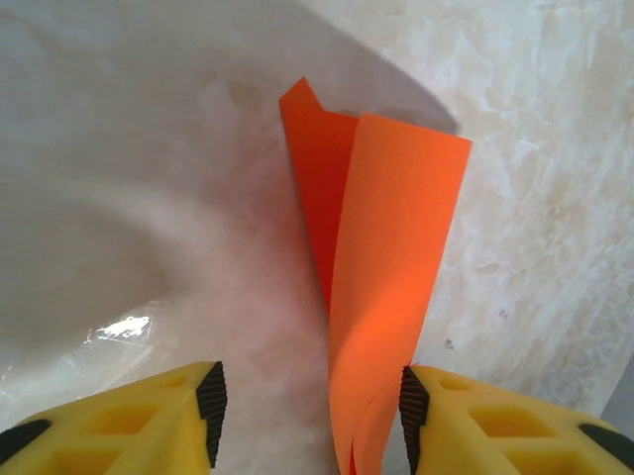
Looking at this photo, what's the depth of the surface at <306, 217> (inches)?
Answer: 5.0 inches
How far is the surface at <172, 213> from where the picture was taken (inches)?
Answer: 4.0 inches
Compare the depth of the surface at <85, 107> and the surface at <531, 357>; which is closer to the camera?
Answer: The surface at <85, 107>
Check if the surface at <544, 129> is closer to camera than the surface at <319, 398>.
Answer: No
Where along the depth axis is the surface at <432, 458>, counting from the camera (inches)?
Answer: 2.9 inches
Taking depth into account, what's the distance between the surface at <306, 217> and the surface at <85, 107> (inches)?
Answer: 2.7 inches
